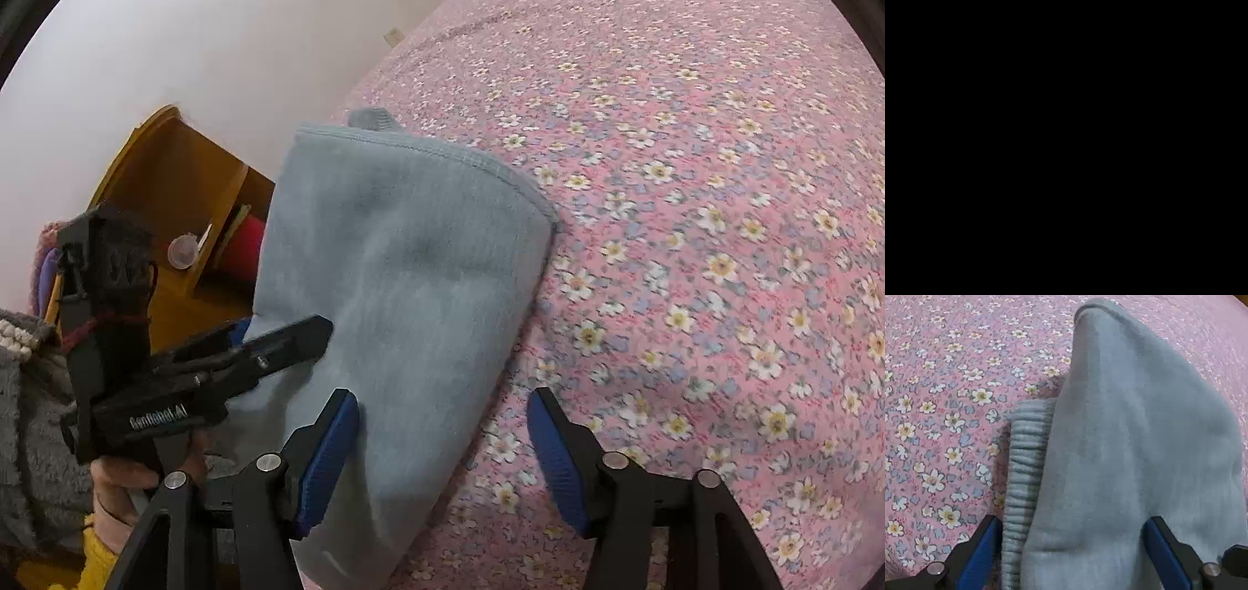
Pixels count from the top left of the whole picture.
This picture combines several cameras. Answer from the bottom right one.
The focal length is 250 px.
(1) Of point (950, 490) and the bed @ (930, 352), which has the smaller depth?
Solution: point (950, 490)
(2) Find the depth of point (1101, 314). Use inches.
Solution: 3.8in
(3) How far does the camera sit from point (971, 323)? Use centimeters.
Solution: 15.8cm
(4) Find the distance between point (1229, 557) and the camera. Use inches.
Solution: 4.1in
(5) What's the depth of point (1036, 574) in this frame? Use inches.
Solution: 3.0in
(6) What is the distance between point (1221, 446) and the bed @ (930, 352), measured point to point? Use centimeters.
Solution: 19.1cm
